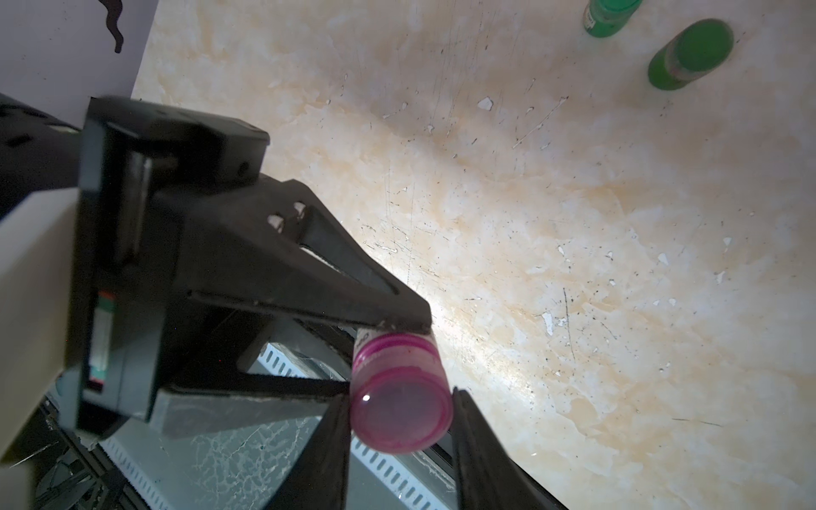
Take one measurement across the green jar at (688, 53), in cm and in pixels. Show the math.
Actual span: about 3.2 cm
Edges: (676, 36), (704, 74)
Apparent span = sqrt((704 - 676)^2 + (74 - 36)^2) = 47 px
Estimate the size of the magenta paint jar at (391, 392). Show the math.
Actual span: about 3.2 cm
Edges: (350, 389), (451, 397)
Apparent span = sqrt((451 - 350)^2 + (397 - 389)^2) = 101 px
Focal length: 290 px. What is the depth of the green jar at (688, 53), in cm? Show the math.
Distance = focal length * actual span / apparent span = 290 * 3.2 / 47 = 19.7 cm
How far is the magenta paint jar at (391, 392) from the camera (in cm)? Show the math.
Distance = focal length * actual span / apparent span = 290 * 3.2 / 101 = 9.2 cm
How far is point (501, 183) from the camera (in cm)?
27.6
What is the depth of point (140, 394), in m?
0.083
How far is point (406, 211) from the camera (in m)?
0.307
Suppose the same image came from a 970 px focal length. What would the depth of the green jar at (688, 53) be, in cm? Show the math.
Distance = focal length * actual span / apparent span = 970 * 3.2 / 47 = 66.0 cm
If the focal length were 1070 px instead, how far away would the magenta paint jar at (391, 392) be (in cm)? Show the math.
Distance = focal length * actual span / apparent span = 1070 * 3.2 / 101 = 33.9 cm
